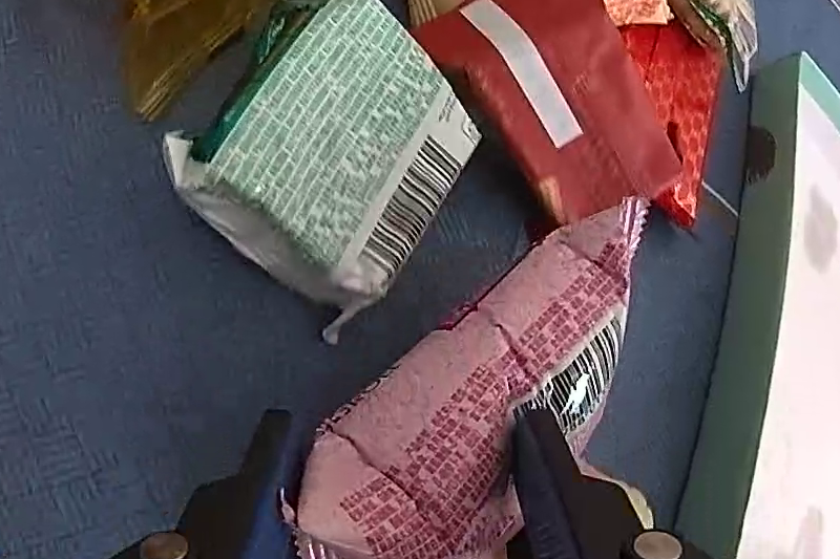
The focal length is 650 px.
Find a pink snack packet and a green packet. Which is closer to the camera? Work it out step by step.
Pink snack packet: pixel (406, 492), depth ≈ 11.1 cm
Green packet: pixel (342, 142), depth ≈ 13.2 cm
Compare the depths: 11.1 < 13.2
Closer to the camera: pink snack packet
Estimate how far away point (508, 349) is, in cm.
12.7
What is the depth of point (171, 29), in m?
0.13
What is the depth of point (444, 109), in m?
0.15
